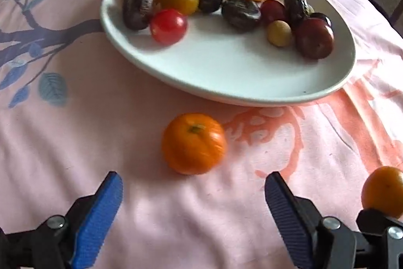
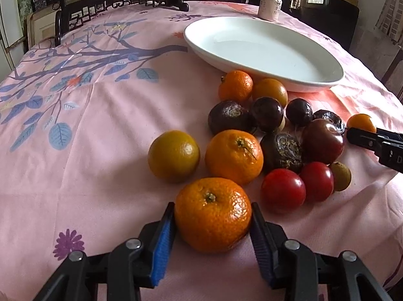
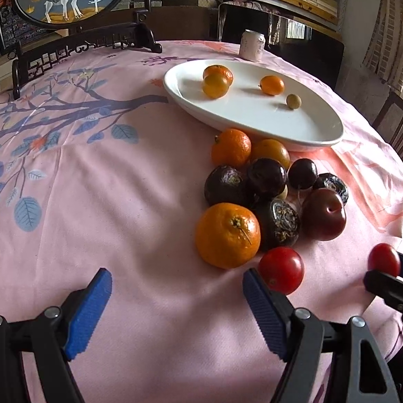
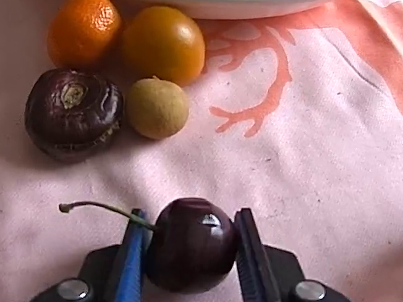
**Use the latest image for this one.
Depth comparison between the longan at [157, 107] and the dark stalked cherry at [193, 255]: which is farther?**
longan

